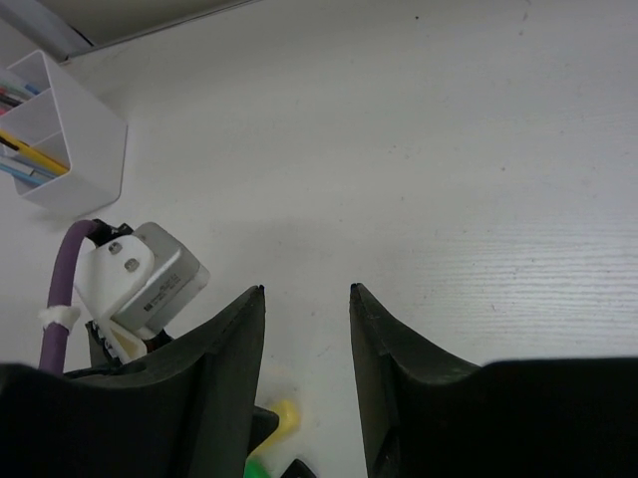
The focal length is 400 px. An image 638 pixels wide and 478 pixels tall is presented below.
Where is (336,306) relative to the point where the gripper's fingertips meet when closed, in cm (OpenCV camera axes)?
(1.8, 3.6, 19.0)

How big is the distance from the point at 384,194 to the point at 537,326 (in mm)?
166

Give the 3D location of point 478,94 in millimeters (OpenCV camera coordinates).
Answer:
(149, -139, 369)

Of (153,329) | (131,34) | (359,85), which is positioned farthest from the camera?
(131,34)

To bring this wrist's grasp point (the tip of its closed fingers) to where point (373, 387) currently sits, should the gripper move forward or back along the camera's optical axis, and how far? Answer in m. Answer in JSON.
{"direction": "back", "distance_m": 0.068}

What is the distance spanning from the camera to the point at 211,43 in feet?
1.893

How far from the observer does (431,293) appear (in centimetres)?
31.3

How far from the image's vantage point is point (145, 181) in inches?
20.04

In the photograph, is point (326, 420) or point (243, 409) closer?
point (243, 409)

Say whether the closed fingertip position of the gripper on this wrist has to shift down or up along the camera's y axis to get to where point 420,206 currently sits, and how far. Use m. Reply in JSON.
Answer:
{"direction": "up", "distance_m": 0.050}

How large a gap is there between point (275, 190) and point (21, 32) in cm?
70.7

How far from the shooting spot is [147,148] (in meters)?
0.536

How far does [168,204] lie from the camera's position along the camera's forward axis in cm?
47.3

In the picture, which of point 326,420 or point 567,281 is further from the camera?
point 326,420

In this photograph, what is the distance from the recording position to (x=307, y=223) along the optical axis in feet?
1.263

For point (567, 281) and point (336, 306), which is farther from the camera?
point (336, 306)

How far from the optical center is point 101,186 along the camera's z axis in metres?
0.488

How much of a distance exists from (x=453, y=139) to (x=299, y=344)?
0.754 ft

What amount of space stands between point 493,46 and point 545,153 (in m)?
0.136

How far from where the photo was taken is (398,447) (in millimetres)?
62

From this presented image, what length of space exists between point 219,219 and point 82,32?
67.6 centimetres

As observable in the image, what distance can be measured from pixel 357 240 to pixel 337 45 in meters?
0.261

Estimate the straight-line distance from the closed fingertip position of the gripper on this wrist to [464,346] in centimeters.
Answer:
18.7

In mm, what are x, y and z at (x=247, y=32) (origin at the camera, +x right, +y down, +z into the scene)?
(-104, -297, 553)

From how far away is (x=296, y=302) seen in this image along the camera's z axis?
0.356 m

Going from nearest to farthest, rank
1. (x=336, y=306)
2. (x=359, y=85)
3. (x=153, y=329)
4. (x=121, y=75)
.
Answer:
(x=153, y=329), (x=336, y=306), (x=359, y=85), (x=121, y=75)

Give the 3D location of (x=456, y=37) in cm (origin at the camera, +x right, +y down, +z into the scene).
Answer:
(14.1, -21.3, 40.6)
